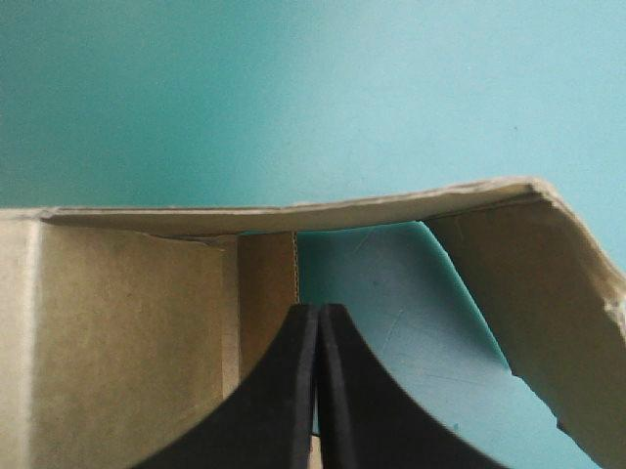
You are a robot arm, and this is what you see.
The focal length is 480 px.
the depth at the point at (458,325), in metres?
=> 0.270 m
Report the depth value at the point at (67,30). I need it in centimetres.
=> 29.6 cm
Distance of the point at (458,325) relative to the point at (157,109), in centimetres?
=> 21.4 cm
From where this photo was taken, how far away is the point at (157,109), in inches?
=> 11.4 in
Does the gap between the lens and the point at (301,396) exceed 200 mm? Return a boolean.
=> False
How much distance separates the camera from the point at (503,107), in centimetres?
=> 27.6 cm
